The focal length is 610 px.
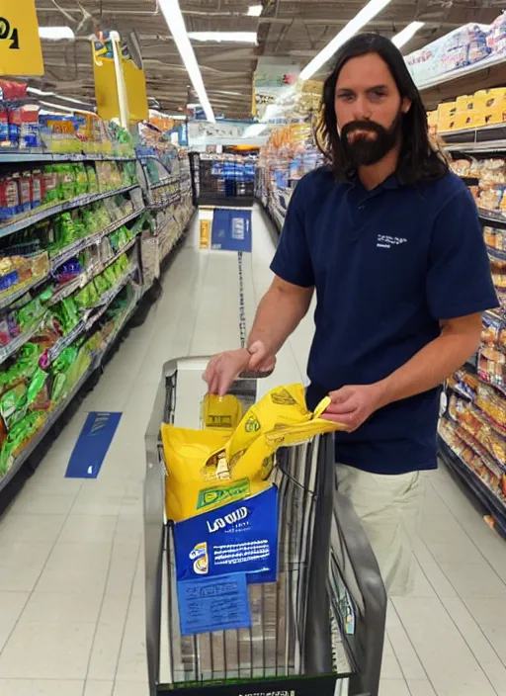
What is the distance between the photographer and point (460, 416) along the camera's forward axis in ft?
11.2

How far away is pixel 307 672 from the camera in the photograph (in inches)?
50.4

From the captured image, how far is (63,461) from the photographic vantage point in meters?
3.52

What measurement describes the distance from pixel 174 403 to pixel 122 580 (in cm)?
120

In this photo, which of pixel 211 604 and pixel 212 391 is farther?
pixel 212 391

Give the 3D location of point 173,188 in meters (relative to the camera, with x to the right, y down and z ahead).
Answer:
(-1.36, -2.73, 10.41)

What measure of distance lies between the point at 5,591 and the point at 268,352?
1.72 m

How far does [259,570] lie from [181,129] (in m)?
19.7

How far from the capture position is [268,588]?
123 centimetres

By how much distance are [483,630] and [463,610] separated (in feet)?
0.36

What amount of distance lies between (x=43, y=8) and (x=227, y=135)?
1476 cm

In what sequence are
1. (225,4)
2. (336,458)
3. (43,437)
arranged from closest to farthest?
(336,458), (43,437), (225,4)

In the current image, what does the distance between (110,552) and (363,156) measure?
7.01 ft

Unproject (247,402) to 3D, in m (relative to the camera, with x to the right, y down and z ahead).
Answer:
(-0.01, 0.15, 1.62)

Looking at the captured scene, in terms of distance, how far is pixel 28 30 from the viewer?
304 cm

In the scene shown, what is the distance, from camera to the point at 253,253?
11.1m

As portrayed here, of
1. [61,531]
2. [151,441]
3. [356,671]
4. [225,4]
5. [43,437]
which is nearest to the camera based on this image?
[356,671]

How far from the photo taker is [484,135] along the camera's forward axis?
10.5 feet

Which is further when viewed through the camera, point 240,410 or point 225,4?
point 225,4

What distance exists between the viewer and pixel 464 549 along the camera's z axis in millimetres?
2842

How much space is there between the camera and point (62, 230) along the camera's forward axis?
3.90 meters

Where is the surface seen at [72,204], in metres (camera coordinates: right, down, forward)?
(-1.16, -0.93, 3.92)

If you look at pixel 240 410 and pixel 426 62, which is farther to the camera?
pixel 426 62
